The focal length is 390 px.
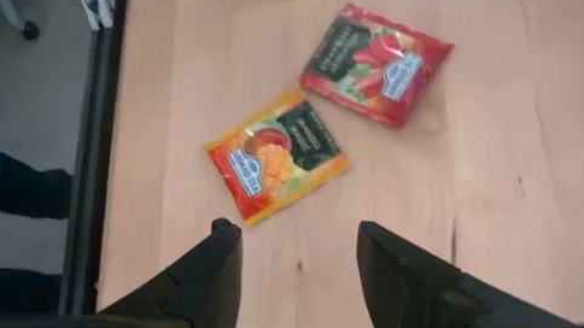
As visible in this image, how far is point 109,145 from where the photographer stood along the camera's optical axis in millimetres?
296

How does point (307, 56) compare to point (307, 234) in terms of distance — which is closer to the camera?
point (307, 234)

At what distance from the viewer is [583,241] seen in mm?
216

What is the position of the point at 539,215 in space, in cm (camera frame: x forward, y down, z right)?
(22.4, 2.8, 13.5)

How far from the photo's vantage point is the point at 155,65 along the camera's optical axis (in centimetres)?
30.1

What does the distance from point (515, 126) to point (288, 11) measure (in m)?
0.17

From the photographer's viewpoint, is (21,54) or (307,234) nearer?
(307,234)

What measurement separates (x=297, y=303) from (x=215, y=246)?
16.2 cm

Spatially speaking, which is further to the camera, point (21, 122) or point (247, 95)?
point (21, 122)

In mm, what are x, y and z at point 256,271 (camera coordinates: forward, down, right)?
(244, 68, -23)

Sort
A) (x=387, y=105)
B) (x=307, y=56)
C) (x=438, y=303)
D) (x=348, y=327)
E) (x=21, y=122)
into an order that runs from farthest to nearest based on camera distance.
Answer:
1. (x=21, y=122)
2. (x=307, y=56)
3. (x=387, y=105)
4. (x=348, y=327)
5. (x=438, y=303)

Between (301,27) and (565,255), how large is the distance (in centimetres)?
21.2

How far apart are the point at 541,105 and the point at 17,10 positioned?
1927 mm

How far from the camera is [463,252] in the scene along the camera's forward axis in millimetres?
225

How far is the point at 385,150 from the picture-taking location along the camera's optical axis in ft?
0.82

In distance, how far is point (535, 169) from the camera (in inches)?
9.07

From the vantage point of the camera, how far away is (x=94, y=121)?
0.968ft

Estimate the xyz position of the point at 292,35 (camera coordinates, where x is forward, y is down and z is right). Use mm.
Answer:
(283, -91, 0)

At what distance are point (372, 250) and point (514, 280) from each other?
6.41 inches

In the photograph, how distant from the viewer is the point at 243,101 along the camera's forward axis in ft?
0.91

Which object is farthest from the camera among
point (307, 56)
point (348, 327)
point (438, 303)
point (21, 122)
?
point (21, 122)

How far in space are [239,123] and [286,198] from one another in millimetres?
64

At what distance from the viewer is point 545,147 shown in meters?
0.23
